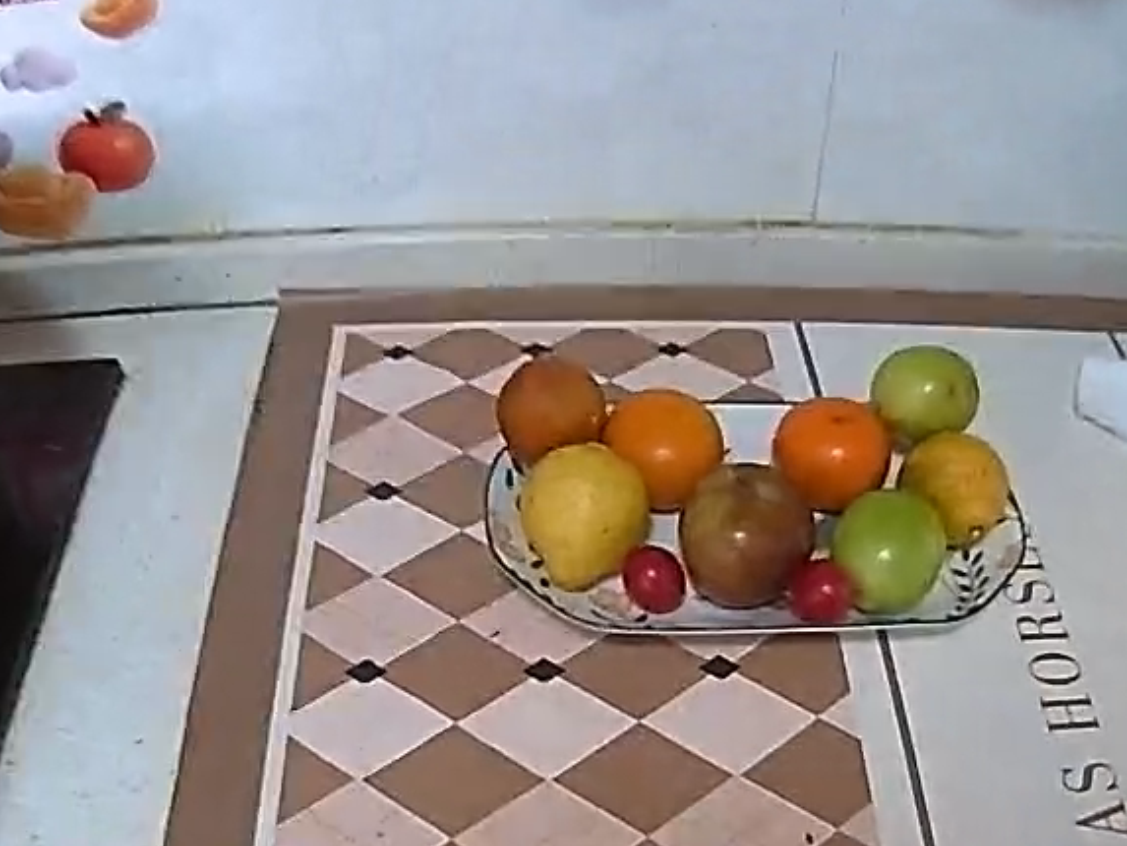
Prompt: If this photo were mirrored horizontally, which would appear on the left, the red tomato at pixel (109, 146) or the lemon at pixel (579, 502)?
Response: The lemon

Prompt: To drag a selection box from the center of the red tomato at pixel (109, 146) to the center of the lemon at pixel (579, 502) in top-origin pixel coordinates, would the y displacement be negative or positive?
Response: Positive

